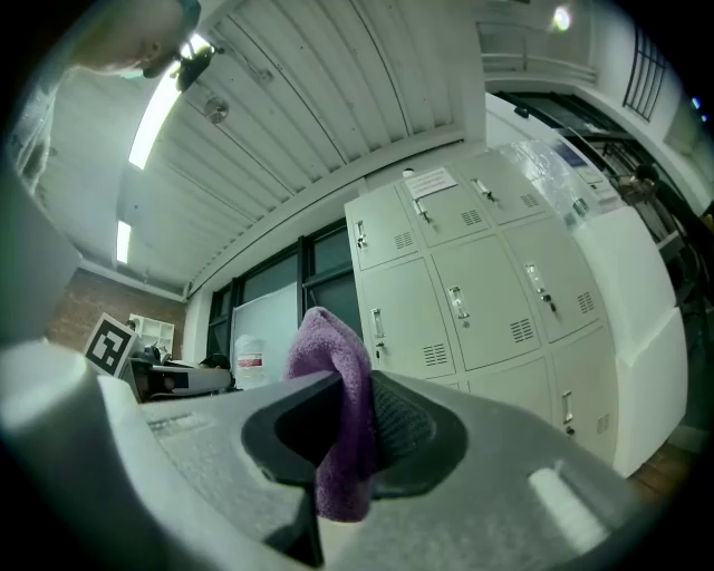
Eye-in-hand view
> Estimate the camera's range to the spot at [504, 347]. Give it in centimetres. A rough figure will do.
The depth is 41 cm.
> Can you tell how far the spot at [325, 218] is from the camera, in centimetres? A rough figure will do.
The spot at [325, 218] sits about 191 cm away.
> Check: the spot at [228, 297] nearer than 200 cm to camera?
No.
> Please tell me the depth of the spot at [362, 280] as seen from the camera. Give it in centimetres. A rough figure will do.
About 71 cm.
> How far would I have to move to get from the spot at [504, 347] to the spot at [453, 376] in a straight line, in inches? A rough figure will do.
7 in or so.
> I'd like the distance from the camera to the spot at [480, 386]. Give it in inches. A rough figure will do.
Maybe 16 in.
